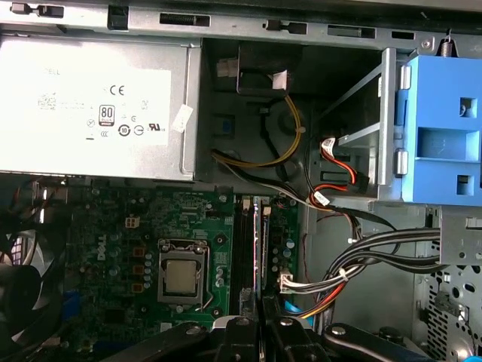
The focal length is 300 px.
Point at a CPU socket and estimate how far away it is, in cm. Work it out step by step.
Position in the image: (183, 258)
Edge pixels: (182, 305), (184, 240)
Span in pixels = √((184 - 182)² + (305 - 240)²) = 65 px
Real span ≈ 6.6 cm
Depth = focal length × real span / span in pixels = 300 × 6.6 / 65 = 30.5 cm
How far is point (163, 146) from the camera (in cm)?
16.9
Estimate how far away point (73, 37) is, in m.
0.167
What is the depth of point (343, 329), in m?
0.099
